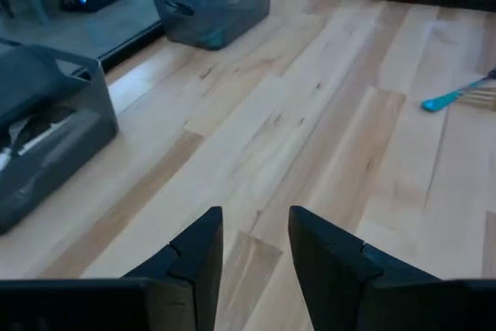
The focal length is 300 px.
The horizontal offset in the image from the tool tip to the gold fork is 29.4 cm to the right.
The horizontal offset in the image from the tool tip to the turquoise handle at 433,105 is 22.2 cm to the right.
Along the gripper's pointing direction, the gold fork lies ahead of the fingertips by 25.3 cm.
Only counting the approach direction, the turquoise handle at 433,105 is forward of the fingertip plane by 24.5 cm.
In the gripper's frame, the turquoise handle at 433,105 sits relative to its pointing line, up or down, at 0.8 cm up.
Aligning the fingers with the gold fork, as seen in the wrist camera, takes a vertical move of 1.6 cm up.
